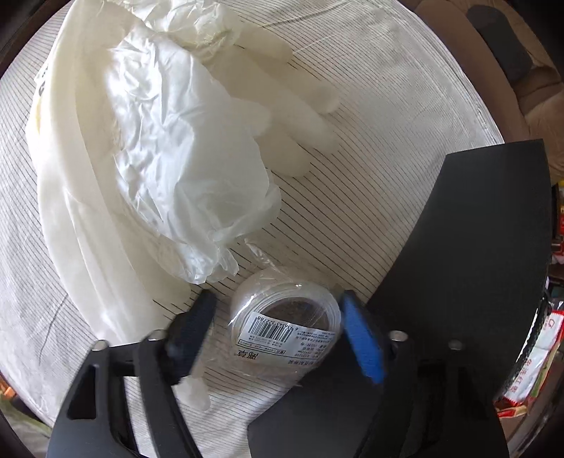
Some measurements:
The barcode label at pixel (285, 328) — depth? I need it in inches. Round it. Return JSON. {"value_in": 4}
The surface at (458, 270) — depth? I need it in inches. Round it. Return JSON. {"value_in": 4}
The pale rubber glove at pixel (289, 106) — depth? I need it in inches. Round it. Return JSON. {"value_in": 5}
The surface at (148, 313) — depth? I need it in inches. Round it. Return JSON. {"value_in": 4}
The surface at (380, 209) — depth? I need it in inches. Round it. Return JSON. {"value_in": 5}
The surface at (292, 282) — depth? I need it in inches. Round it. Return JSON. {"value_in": 4}
